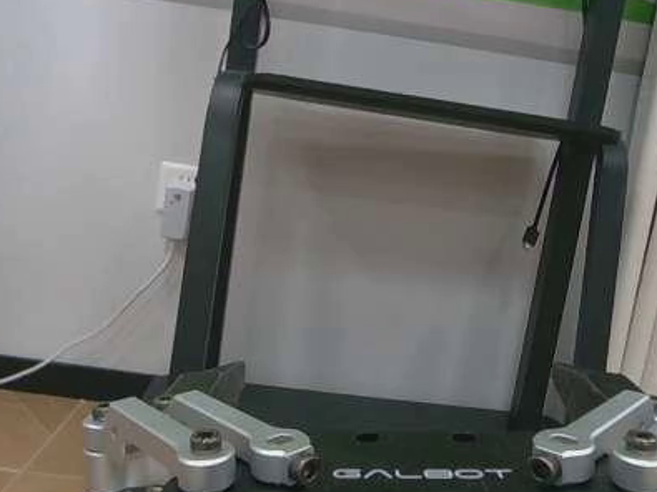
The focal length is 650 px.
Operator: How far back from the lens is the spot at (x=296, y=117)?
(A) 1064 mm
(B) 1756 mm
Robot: A
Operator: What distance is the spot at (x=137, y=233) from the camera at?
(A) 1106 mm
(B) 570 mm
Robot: A
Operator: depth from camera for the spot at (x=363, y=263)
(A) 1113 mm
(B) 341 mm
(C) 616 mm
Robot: A
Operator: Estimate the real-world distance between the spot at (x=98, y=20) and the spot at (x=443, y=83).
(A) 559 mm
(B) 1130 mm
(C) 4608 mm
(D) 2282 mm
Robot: A
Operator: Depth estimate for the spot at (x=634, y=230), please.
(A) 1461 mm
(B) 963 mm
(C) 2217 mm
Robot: B
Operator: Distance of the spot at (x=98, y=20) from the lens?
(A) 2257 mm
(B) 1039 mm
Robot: B
